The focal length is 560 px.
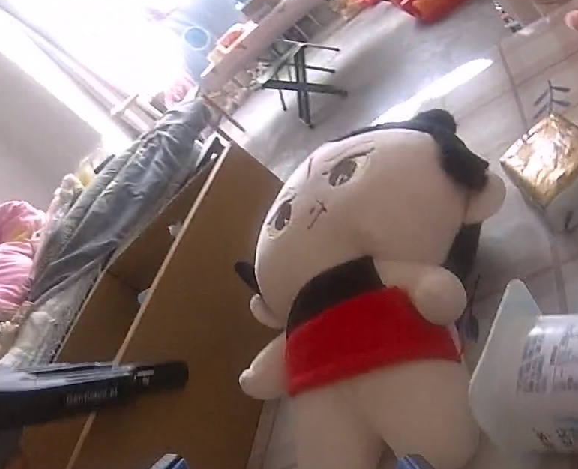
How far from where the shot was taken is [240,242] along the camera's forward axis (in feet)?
1.51

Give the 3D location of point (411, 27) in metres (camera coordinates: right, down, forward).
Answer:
(0.532, -0.935, 2.328)

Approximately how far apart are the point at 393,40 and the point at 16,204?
1.72m

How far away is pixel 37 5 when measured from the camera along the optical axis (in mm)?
3299

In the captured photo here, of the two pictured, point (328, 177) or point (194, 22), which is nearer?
point (328, 177)

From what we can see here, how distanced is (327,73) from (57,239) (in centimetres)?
194.7

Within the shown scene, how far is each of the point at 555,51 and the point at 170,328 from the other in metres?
0.36

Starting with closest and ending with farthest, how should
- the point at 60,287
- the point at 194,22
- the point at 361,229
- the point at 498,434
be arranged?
the point at 498,434 < the point at 361,229 < the point at 60,287 < the point at 194,22

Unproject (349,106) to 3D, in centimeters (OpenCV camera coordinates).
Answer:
(23.4, -50.6, 215.1)

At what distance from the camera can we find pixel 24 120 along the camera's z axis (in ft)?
10.43

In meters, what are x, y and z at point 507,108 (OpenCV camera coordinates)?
(0.162, -0.100, 0.393)

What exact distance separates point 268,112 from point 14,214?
6.347 feet

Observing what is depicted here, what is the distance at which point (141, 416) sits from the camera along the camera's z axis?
30.6 centimetres

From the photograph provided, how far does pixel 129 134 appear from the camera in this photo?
3.29 meters

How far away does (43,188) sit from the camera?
3.30m

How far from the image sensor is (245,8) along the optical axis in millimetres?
2555

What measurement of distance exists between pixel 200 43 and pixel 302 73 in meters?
1.97

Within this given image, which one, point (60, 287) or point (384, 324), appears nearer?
point (384, 324)

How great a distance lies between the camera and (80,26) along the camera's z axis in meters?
3.49

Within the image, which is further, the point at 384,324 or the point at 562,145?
the point at 562,145

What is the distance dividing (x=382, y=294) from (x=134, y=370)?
14.8 cm

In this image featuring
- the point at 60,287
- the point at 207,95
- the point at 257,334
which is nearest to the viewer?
the point at 257,334

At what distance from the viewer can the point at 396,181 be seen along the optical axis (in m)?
0.26
